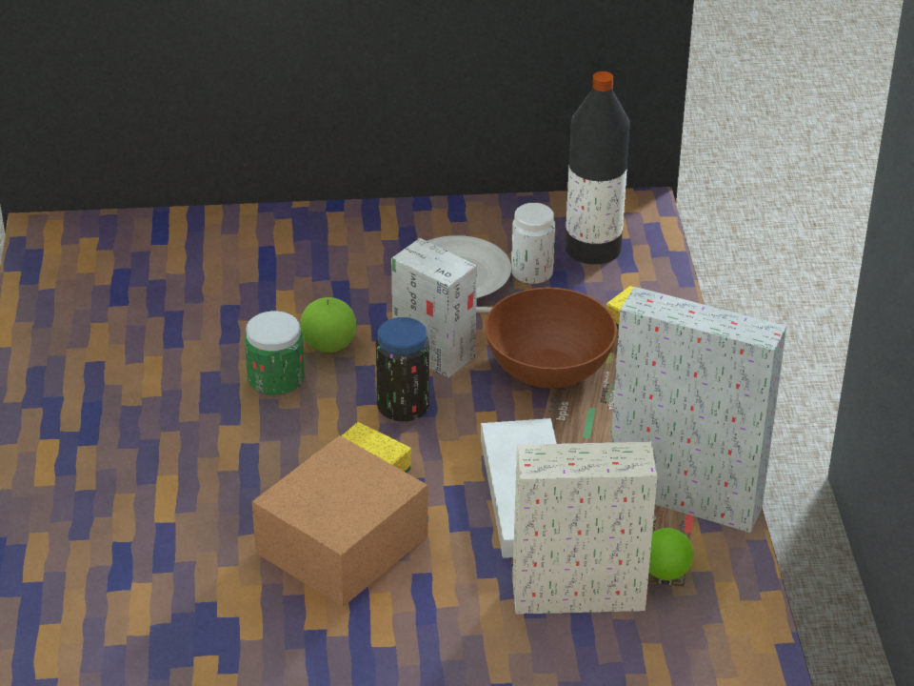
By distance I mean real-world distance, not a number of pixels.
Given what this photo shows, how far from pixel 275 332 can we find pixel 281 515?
0.374 metres

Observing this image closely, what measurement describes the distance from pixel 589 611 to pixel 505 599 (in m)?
0.110

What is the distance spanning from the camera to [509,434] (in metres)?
2.865

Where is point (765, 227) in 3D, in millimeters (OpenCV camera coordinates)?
(664, -249, 4483)

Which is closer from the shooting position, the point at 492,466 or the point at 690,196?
the point at 492,466

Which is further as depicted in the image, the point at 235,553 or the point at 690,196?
the point at 690,196

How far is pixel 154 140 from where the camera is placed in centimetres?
326.7

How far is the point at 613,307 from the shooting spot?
3093mm

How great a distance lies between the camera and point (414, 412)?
9.594 feet

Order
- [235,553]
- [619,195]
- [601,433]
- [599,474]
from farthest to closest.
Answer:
[619,195], [601,433], [235,553], [599,474]

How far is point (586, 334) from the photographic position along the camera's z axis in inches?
120.17

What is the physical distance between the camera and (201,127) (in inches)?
128.29

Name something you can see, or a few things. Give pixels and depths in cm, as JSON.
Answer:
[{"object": "jar", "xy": [274, 353], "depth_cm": 293.0}]

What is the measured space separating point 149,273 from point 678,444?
3.058 feet

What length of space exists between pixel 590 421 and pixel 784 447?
1.077 m

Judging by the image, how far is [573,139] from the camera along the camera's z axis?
312.1 centimetres

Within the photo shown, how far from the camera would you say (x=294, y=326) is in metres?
2.950

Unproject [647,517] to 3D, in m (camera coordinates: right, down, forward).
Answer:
(0.233, 0.214, 2.550)
